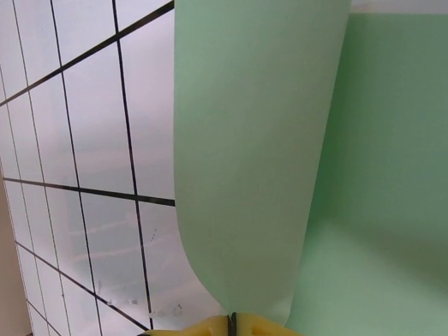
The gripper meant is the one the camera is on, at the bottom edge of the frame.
### Determine the displacement, expressed in the gripper frame, that brings the fingertips to the paper near (399, 282).
A: 5.5 centimetres right; 0.2 centimetres up; 2.0 centimetres forward
B: 5.5 centimetres left; 0.2 centimetres up; 2.0 centimetres forward
A: 5.5 centimetres right; 0.2 centimetres up; 2.0 centimetres forward

